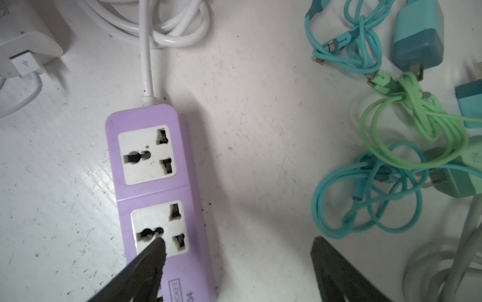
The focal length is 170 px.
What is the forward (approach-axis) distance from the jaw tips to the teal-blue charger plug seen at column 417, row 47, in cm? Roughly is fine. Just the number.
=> 10
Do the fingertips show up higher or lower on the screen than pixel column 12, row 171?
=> lower
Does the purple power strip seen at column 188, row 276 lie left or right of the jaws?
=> left
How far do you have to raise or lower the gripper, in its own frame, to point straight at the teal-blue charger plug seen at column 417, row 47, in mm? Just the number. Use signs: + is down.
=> -95
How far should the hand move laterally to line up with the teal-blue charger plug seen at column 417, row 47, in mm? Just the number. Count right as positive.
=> 156
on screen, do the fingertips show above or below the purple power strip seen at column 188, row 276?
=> above
